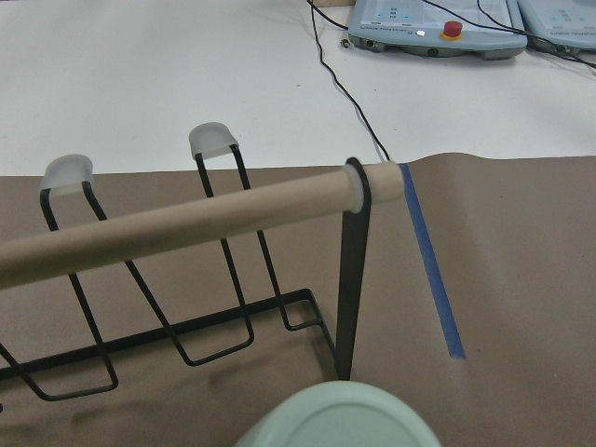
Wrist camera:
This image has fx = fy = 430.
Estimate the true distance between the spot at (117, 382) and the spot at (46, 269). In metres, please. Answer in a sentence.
Going straight from the spot at (117, 382) to the spot at (46, 269) covers 0.161 m.
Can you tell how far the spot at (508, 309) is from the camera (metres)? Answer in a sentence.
The distance from the camera to the spot at (508, 309) comes out to 0.312 m.
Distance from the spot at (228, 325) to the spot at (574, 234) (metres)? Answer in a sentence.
The straight-line distance between the spot at (574, 234) and the spot at (228, 325) is 0.288 m.
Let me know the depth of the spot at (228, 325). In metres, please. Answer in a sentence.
The distance from the camera to the spot at (228, 325) is 0.305 m.
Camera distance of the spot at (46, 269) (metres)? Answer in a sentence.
In camera coordinates, the spot at (46, 269) has a depth of 0.129 m.
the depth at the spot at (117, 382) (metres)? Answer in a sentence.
The depth of the spot at (117, 382) is 0.263 m.
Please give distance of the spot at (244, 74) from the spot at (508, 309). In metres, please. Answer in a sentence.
The segment joining the spot at (244, 74) and the spot at (508, 309) has a length of 0.580 m.
